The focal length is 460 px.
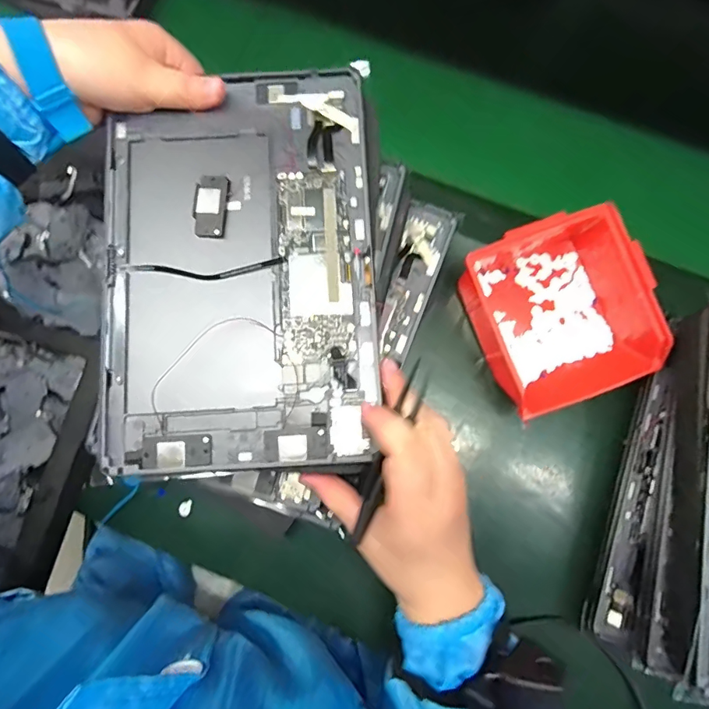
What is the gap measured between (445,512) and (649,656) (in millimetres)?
202

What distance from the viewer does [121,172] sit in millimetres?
296

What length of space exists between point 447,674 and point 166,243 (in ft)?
0.994

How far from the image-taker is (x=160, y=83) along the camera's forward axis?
0.286 meters

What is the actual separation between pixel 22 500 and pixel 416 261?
35.7 cm

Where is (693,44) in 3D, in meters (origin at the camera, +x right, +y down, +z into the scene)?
(0.352, -0.321, 0.474)

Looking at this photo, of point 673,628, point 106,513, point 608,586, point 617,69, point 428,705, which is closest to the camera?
point 428,705

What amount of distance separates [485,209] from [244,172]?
8.97 inches

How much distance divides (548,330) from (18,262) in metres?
0.452

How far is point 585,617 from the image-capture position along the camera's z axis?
1.123 feet

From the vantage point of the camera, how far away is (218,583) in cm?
43.3

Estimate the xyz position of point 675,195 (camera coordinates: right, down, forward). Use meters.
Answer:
(0.287, -0.142, 0.409)

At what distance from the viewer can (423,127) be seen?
43.5 cm

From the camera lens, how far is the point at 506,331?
1.292 ft

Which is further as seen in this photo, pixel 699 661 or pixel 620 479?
pixel 620 479

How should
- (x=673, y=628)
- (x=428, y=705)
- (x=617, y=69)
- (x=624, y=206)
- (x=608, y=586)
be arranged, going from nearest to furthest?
(x=428, y=705) → (x=673, y=628) → (x=608, y=586) → (x=624, y=206) → (x=617, y=69)

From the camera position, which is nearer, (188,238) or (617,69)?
(188,238)

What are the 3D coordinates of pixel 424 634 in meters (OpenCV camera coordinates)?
(0.041, 0.164, 0.267)

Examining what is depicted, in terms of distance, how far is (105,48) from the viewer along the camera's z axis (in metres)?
0.270

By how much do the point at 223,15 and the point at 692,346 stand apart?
569 mm

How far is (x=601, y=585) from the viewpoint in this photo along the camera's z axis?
0.343m

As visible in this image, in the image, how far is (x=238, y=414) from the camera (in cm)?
27.7

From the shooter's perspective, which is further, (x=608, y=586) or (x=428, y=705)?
(x=608, y=586)
